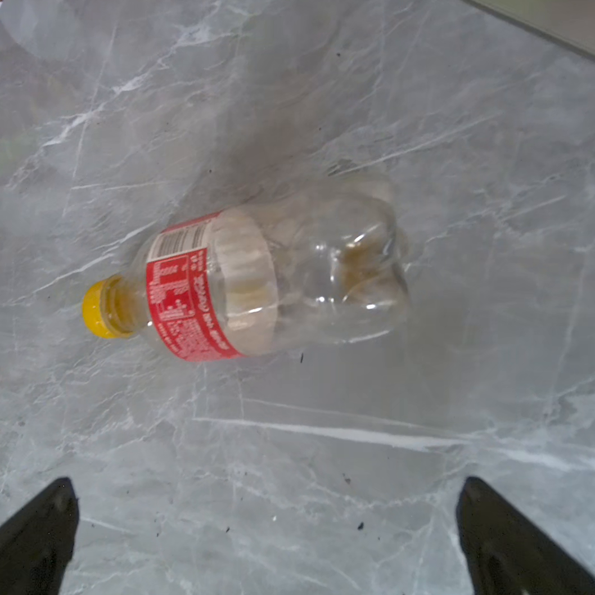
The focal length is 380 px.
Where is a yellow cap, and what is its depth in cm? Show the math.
Location: (97, 293)
Edge pixels: (99, 282), (108, 338)
Apparent span = sqrt((108 - 99)**2 + (338 - 282)**2) = 57 px
Physical span ~ 2.7 cm
Depth = focal length * physical span / apparent span = 380 * 2.7 / 57 = 18.0 cm
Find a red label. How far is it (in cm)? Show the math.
Location: (179, 293)
Edge pixels: (170, 257), (204, 360)
Apparent span = sqrt((204 - 170)**2 + (360 - 257)**2) = 108 px
Physical span ~ 4.3 cm
Depth = focal length * physical span / apparent span = 380 * 4.3 / 108 = 15.1 cm
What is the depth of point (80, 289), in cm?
26.4
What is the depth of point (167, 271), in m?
0.152
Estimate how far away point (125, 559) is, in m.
0.225
